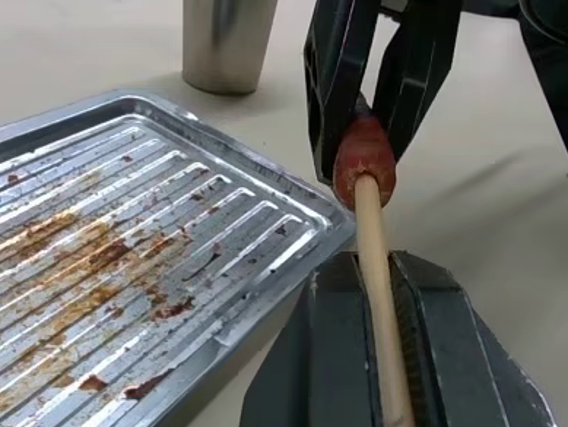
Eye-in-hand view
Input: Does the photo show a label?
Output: no
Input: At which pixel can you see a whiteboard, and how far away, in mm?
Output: can't see any whiteboard
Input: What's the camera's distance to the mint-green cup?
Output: mint-green cup not found
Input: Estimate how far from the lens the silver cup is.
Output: around 335 mm
